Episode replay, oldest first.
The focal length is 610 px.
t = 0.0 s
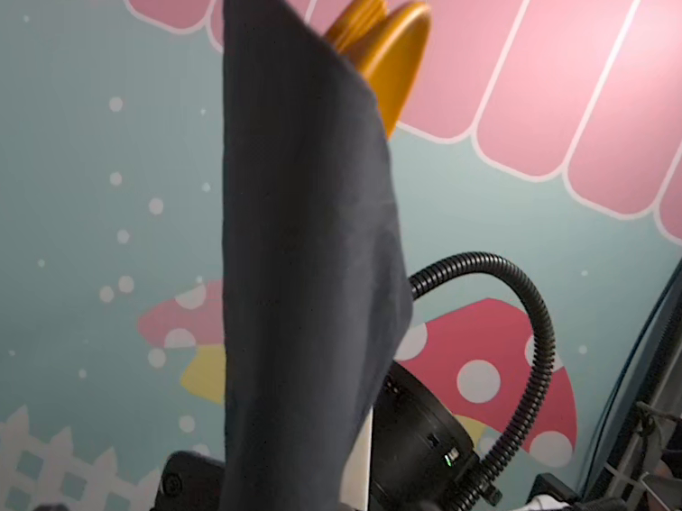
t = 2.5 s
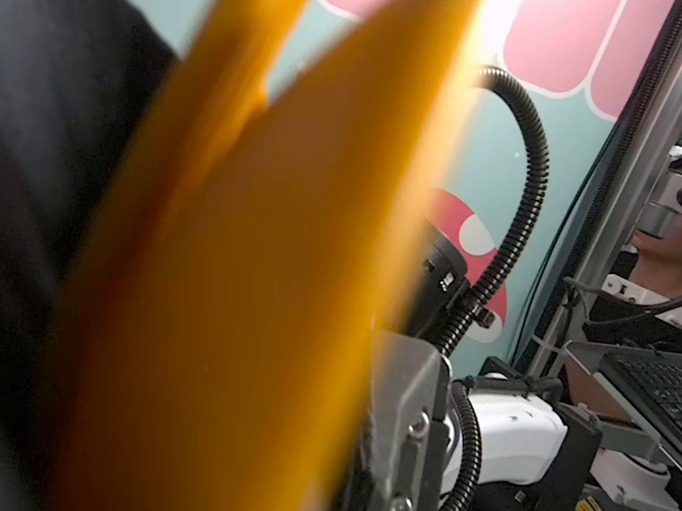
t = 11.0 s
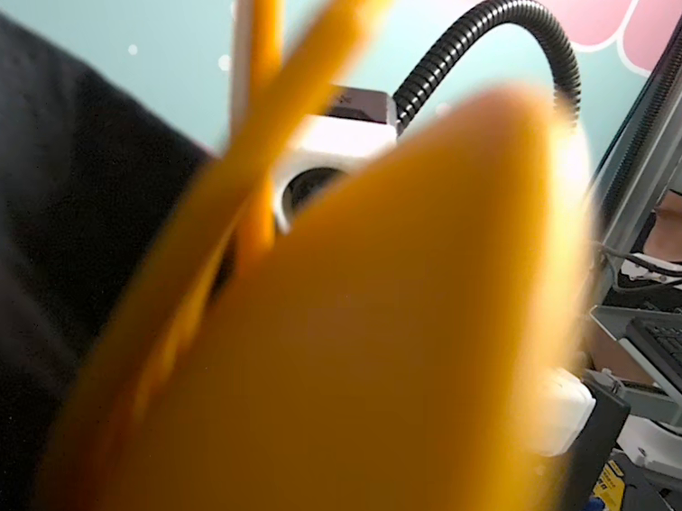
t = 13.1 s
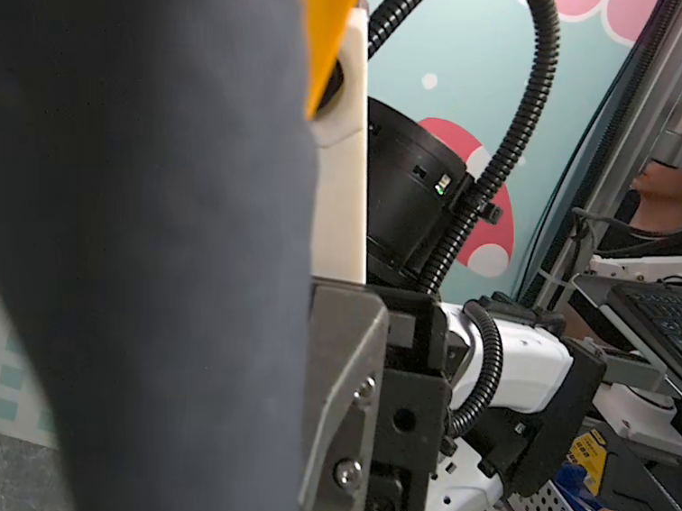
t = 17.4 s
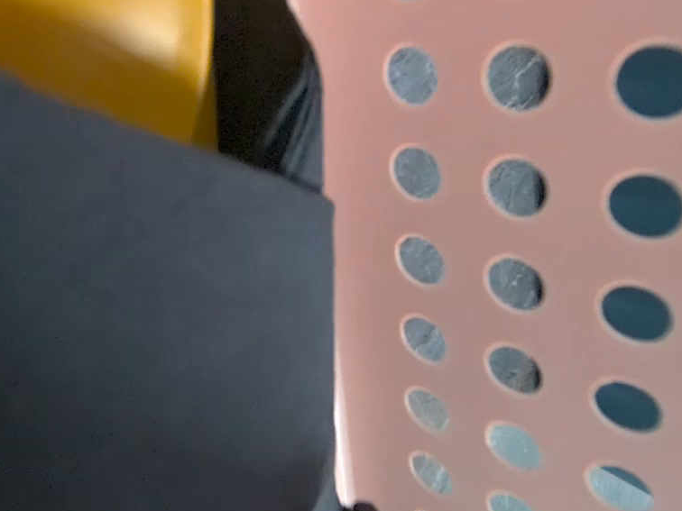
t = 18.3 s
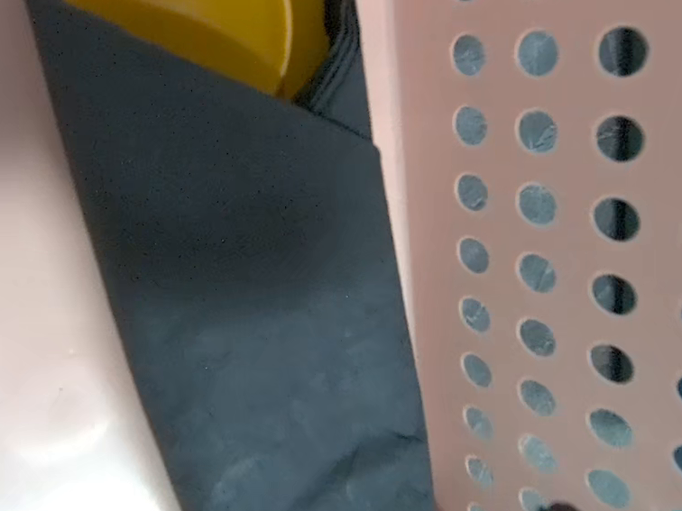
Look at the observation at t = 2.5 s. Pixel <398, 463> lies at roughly 18 centimeters from the camera.
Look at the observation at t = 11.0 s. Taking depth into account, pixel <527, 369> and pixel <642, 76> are 71 centimeters apart.
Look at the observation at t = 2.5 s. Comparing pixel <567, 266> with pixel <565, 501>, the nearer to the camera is pixel <565, 501>.
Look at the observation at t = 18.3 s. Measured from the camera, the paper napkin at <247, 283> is 11 centimeters away.
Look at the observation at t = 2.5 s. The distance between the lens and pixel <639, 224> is 73 centimeters.
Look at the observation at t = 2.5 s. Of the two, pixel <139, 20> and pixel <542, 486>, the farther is pixel <542, 486>.
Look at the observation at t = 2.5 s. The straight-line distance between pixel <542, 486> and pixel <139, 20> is 48 centimeters.
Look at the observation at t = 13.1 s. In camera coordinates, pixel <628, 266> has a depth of 78 centimeters.
